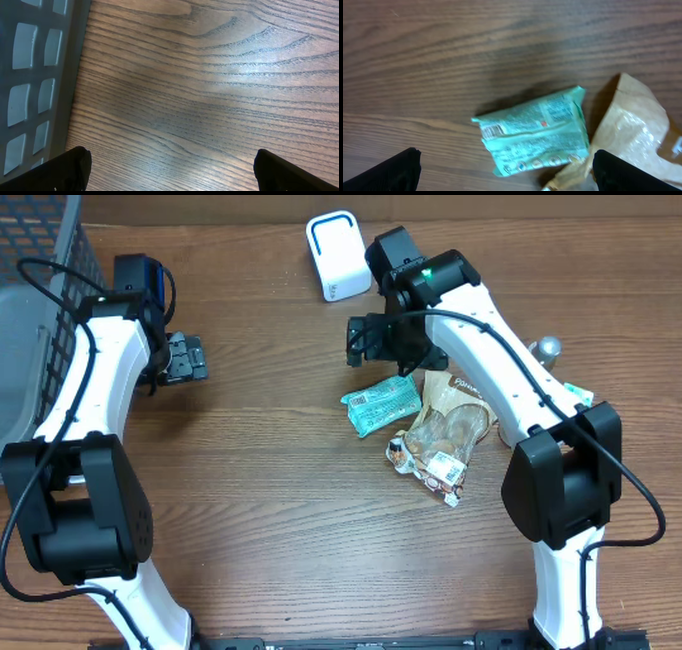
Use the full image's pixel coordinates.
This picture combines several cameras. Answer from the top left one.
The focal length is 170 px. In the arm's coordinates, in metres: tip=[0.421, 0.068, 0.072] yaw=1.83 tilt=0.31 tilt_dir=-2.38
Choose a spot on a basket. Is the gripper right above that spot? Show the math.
Basket: at (31, 79)
Spot straight below the gripper: (181, 116)
Error right in the image ≈ -0.090 m
Error up in the image ≈ 0.040 m
Image right, in the arm's axes = (cos(yaw), sin(yaw)) = (cos(1.83), sin(1.83)) = (-0.256, 0.967)
Image up, in the arm's axes = (-sin(yaw), cos(yaw)) = (-0.967, -0.256)
Move = error right × image right + error up × image up = -0.090 × (-0.256, 0.967) + 0.040 × (-0.967, -0.256) = (-0.016, -0.097) m
Target = tip + move = (0.421, 0.068) + (-0.016, -0.097) = (0.405, -0.029) m
Distance to move = √((-0.016)² + (-0.097)²) = 0.098 m
Lined up (within 0.02 m)? 0.098 ≥ 0.02, so no
